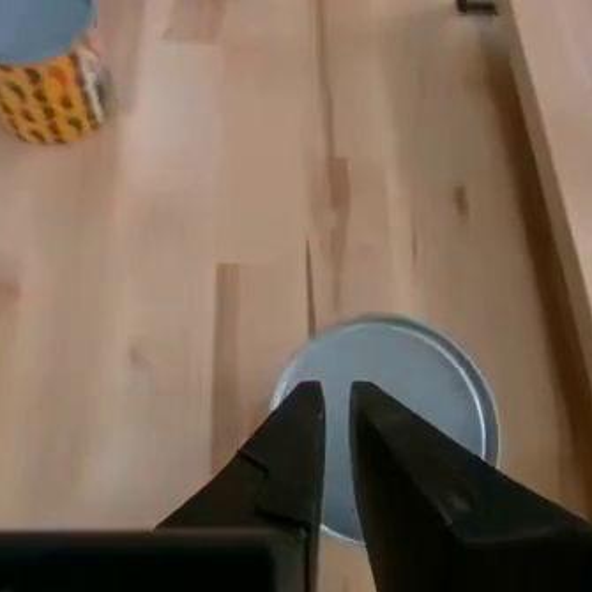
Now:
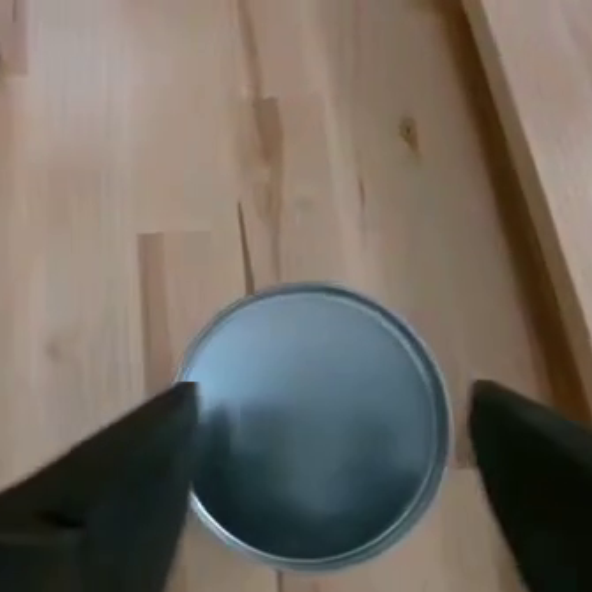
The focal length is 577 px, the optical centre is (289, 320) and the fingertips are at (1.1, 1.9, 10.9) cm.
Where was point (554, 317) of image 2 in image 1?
[577, 370]
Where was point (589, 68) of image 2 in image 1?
out of view
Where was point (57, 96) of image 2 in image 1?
[158, 135]
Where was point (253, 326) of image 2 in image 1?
[339, 348]
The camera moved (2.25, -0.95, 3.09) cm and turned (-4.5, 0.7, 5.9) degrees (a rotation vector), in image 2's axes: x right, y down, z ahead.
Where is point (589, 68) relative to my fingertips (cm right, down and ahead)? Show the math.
Same point in image 1: out of view, so can't triangulate
Estimated depth ≈ 23.8 cm
Right of the camera ≈ 12.5 cm
Down from the camera ≈ -10.5 cm
From the fingertips = (right, down, depth) − fingertips = (12.5, -10.5, 23.8) − (1.1, 1.9, 10.9) = (11.4, -12.4, 12.9) cm
Between the fingers? no
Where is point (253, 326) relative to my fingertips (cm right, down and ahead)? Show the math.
Same point in image 1: (339, 348)
Lens distortion: small
Corrected for the turn = (339, 348) rotated by (4.5, -0.7, -5.9) degrees = (332, 298)
Shift in x = 332 − 253 = 79 px
Pixels from centre = 332 − 289 = 43 px
Depth = (focal length × move right − pixels from centre × move ahead) / shift = (577 × 2.25 − 43 × 3.09) / 79 = (1298.25 − 132.87) / 79 = 1165.38 / 79 = 14.8 cm
Right of the camera = (x − centre x) × depth / focal length = (253 − 289) × 14.8 / 577 = -0.9 cm
Down from the camera = (y − centre y) × depth / focal length = (326 − 320) × 14.8 / 577 = 0.2 cm
From the fingertips = (right, down, depth) − fingertips = (-0.9, 0.2, 14.8) − (1.1, 1.9, 10.9) = (-2.0, -1.7, 3.9) cm
Between the fingers? no
